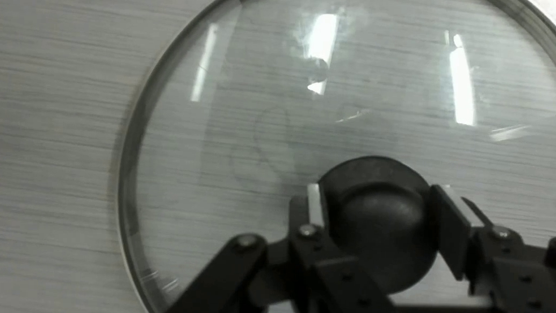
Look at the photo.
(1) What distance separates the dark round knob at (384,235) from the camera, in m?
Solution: From the lens, the dark round knob at (384,235) is about 0.148m away.
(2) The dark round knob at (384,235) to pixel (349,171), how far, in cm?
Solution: Going straight from the dark round knob at (384,235) to pixel (349,171) covers 3.1cm.
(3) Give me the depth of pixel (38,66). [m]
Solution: From the lens, pixel (38,66) is about 0.210m away.
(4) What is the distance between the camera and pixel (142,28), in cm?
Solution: From the lens, pixel (142,28) is about 20.4cm away.
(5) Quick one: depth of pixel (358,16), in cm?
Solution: From the viewpoint of this photo, pixel (358,16) is 19.4cm away.
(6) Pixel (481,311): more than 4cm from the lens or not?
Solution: Yes.
